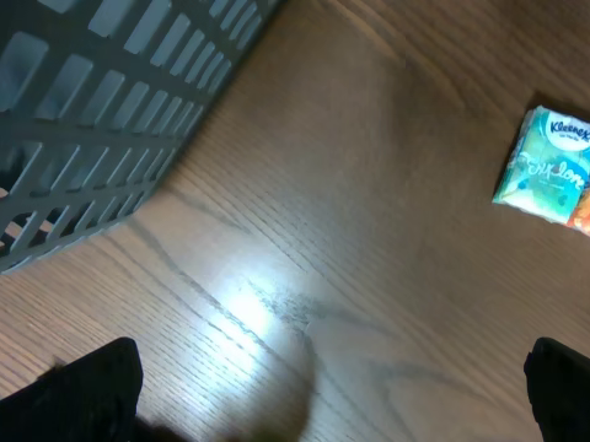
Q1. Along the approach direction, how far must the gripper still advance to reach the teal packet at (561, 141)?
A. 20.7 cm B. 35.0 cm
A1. A.

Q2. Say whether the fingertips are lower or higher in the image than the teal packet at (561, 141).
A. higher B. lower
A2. B.

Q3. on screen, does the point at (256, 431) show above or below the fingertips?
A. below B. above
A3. A.

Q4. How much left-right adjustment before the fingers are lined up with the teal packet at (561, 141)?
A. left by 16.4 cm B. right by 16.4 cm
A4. B.

